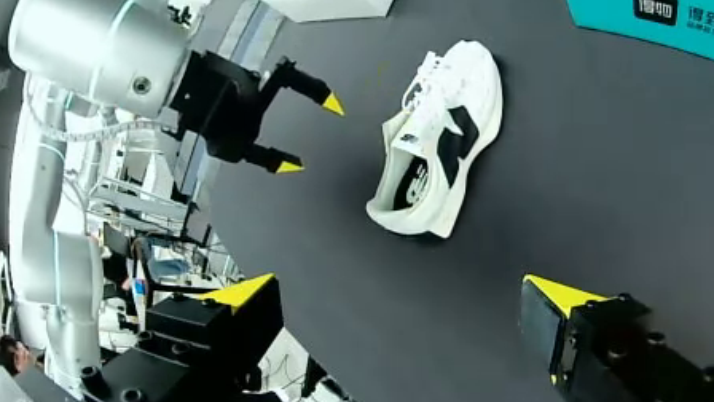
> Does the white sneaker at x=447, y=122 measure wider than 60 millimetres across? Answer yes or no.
Yes
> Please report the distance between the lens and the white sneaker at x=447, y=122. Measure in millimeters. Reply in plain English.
Looks like 410 millimetres.
